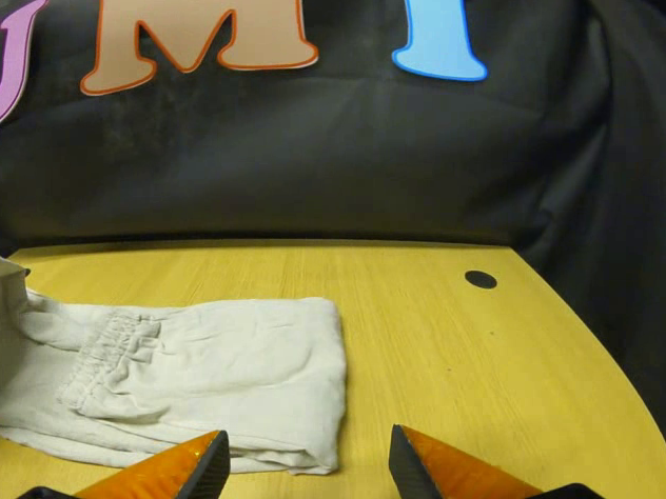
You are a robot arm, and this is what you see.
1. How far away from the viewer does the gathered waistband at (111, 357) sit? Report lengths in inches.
10.6 inches
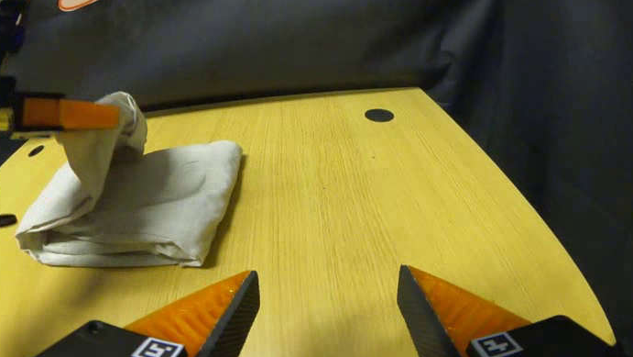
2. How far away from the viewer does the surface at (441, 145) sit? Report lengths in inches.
17.2 inches
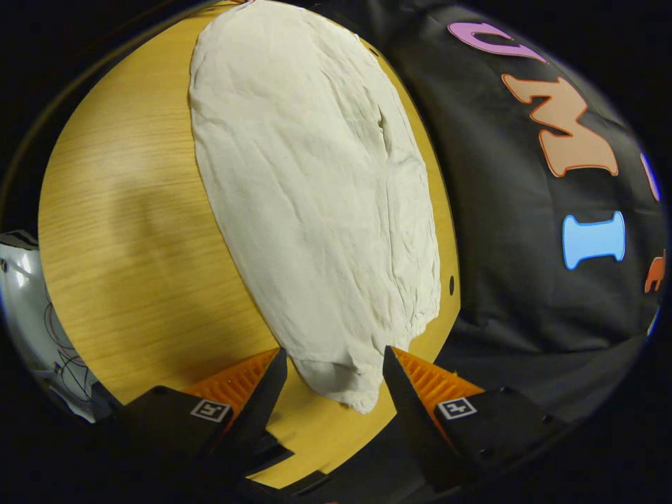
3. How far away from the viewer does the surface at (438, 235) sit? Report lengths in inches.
17.2 inches
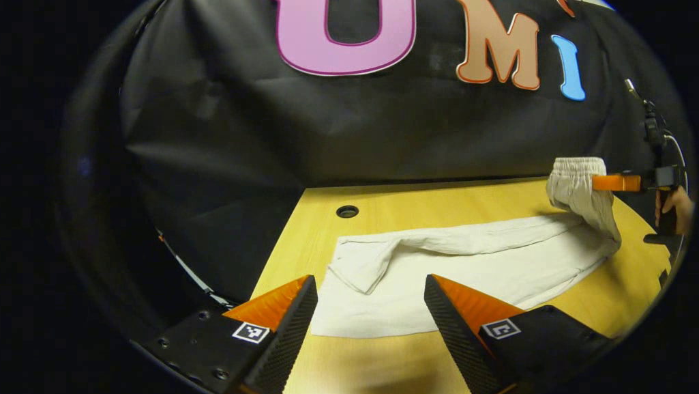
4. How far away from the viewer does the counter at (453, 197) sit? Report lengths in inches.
20.8 inches
